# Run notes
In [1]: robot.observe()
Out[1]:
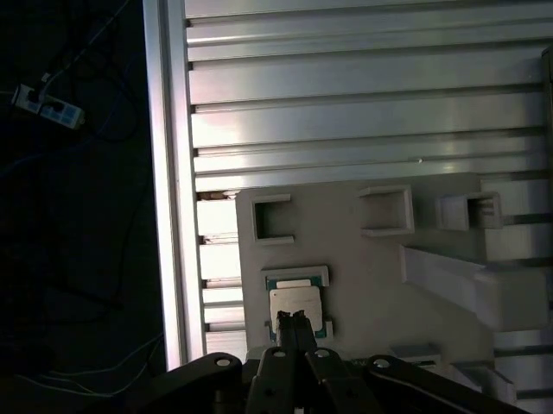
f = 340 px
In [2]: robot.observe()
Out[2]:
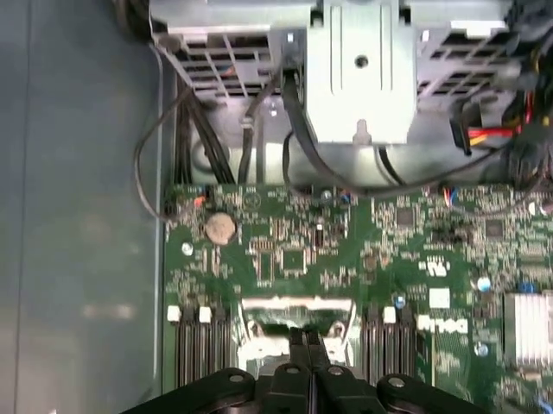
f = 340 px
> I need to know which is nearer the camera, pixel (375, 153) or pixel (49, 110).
Pixel (49, 110).
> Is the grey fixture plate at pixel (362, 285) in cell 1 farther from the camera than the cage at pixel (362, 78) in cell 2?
Yes.
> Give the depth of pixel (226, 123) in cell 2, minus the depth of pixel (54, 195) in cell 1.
-88.5 centimeters.
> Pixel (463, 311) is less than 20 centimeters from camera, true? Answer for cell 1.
No.
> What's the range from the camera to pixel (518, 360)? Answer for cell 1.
About 30.6 centimeters.
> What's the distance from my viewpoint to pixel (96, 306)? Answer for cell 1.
About 114.1 centimeters.
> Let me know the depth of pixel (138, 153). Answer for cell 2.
About 19.8 centimeters.
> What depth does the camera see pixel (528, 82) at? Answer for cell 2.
About 14.5 centimeters.
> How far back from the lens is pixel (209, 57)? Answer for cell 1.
About 31.1 centimeters.
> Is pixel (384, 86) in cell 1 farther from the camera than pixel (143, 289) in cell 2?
Yes.
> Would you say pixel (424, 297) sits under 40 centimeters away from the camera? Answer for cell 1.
Yes.
